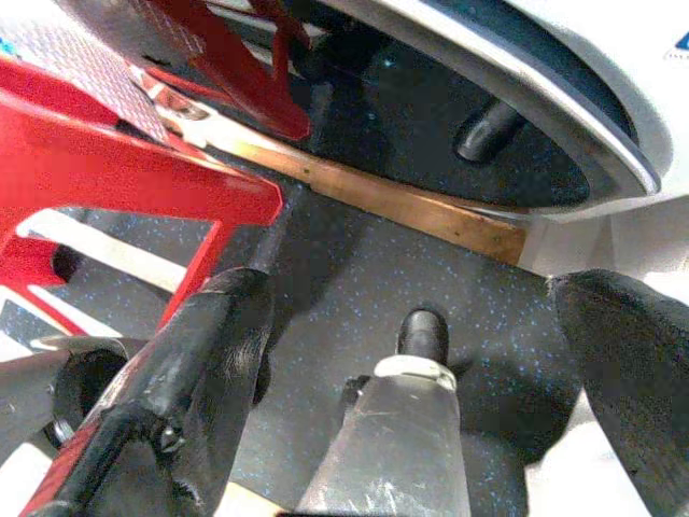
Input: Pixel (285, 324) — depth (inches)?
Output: 26.5 in.
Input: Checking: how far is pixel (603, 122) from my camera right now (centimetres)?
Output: 17.0 cm.
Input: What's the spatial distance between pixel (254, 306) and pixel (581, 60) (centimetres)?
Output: 16.7 cm.
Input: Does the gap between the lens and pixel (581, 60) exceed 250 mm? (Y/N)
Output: N.
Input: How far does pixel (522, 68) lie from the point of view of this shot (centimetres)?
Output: 15.5 cm.
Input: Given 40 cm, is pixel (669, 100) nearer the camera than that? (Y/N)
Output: Y.
